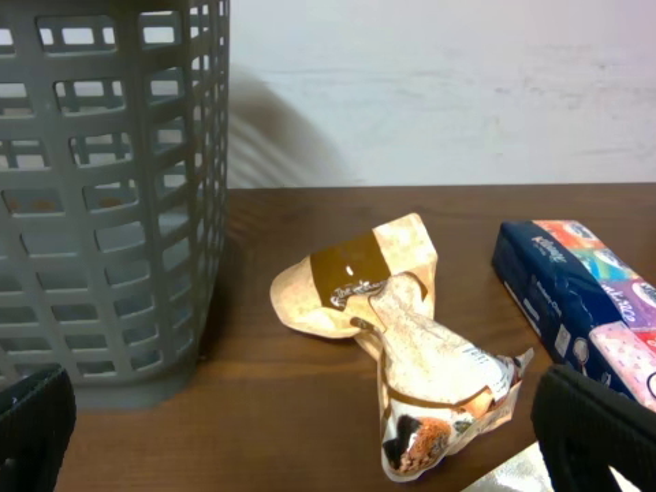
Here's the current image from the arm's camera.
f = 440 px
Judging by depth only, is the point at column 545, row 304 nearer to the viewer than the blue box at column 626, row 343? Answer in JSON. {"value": false}
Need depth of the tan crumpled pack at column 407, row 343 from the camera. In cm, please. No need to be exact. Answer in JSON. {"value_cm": 29}
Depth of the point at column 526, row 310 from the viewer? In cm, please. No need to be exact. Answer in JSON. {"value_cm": 39}
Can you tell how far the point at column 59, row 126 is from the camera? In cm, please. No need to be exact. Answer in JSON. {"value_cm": 17}
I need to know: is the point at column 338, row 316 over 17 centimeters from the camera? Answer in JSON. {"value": true}
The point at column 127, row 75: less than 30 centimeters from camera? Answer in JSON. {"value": true}
